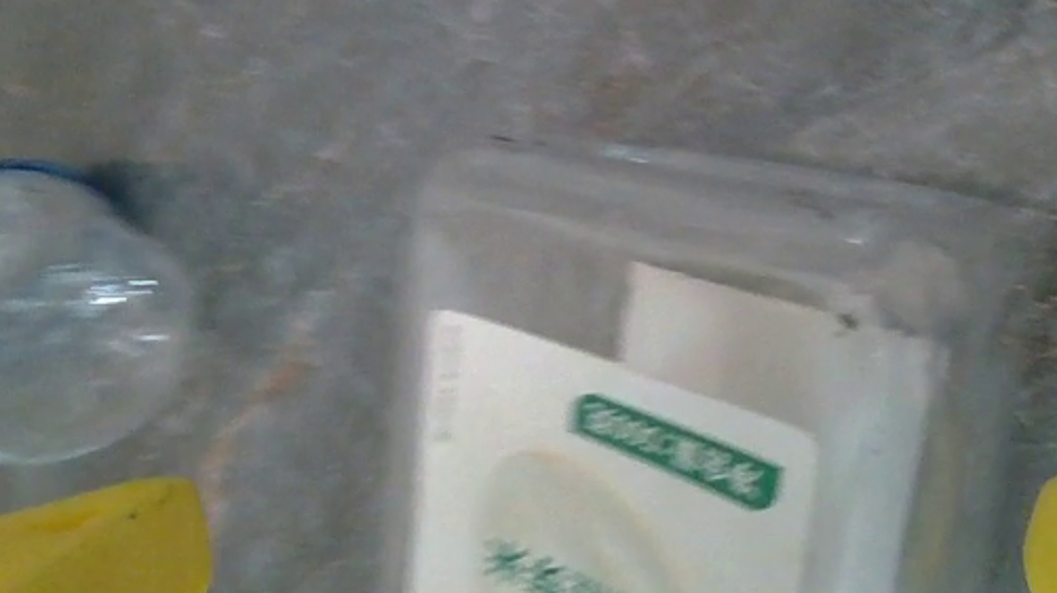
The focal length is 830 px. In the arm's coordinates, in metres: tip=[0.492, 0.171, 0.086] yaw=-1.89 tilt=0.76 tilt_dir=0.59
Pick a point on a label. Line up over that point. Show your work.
Label: pixel (612, 539)
Going straight down, the gripper lands at: (664, 491)
Gap right in the picture ≈ -0.008 m
Gap up in the picture ≈ -0.008 m
Picture right, in the arm's axes = (cos(yaw), sin(yaw)) = (cos(-1.89), sin(-1.89)) = (-0.314, -0.949)
Picture up, in the arm's axes = (-sin(yaw), cos(yaw)) = (0.949, -0.314)
Move = gap right × picture right + gap up × picture up = -0.008 × (-0.314, -0.949) + (-0.008) × (0.949, -0.314) = (-0.005, 0.010) m
Target = tip + move = (0.492, 0.171) + (-0.005, 0.010) = (0.487, 0.181) m
Length of the move = √((-0.005)² + 0.010²) = 0.011 m
Lined up already (within 0.02 m)? 0.011 < 0.02, so yes
